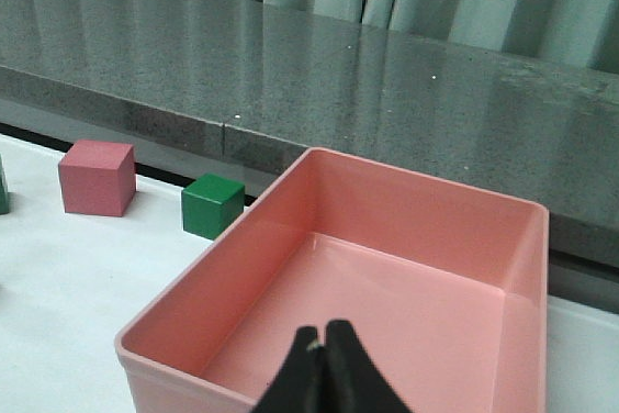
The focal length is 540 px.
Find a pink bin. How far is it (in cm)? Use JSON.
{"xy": [431, 263], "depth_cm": 56.5}
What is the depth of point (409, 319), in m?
0.496
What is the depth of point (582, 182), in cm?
58.1
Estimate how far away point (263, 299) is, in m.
0.492
